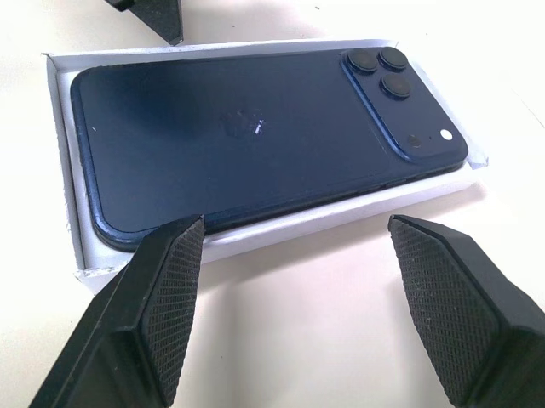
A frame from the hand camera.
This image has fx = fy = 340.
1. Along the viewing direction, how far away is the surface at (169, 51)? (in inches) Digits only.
5.5
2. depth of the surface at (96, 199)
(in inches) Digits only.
3.9
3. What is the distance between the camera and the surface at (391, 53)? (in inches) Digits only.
6.5
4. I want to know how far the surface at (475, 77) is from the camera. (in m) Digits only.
0.237
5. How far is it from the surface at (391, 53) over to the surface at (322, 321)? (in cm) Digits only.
13.2
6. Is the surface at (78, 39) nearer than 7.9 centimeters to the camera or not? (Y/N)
N
